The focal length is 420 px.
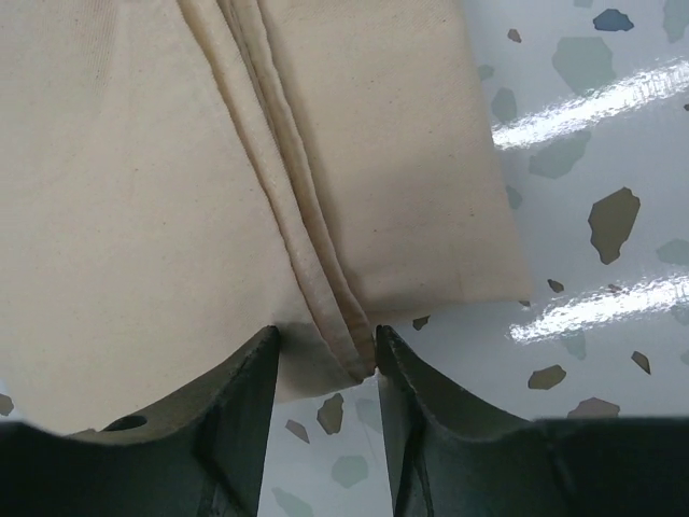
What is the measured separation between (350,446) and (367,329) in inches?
2.61

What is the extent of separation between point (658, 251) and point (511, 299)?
0.051 meters

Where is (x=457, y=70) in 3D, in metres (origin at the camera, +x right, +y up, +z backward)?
(0.032, 0.057, -0.125)

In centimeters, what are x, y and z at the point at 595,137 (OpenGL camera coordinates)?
(8.0, 4.1, -13.6)

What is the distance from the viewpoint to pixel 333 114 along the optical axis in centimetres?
13.6

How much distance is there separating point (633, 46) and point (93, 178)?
0.193m

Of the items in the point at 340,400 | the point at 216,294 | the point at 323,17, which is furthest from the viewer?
the point at 340,400

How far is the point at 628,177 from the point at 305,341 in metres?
0.120

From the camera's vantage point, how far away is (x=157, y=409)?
79mm

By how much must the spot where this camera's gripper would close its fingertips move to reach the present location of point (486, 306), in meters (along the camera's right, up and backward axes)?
(0.058, 0.008, -0.007)

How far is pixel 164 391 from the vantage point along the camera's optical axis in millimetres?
176

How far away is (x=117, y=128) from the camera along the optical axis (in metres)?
0.151

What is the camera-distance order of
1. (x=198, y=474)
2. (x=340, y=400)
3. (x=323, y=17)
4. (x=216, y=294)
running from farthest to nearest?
(x=340, y=400) > (x=216, y=294) > (x=323, y=17) > (x=198, y=474)

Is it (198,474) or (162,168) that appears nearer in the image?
(198,474)

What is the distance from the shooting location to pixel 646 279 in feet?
0.456

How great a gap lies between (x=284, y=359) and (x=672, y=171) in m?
0.143

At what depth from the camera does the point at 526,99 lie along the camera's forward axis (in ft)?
0.457

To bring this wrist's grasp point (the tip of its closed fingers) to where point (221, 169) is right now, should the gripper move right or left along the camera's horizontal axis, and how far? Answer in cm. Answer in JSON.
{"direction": "left", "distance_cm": 3.6}

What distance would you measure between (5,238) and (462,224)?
18.9cm

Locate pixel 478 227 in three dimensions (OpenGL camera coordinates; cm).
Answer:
(4.0, 1.1, -13.2)

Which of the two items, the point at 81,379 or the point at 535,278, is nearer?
the point at 535,278

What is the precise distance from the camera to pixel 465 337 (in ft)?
0.525

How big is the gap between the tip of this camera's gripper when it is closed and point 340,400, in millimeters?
48

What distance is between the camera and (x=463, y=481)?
0.170 ft

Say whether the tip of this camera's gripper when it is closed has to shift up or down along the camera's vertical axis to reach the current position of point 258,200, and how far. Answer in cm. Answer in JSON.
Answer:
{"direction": "up", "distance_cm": 4.5}

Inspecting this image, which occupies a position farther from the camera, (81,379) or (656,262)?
(81,379)

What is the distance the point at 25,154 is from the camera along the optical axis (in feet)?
0.545
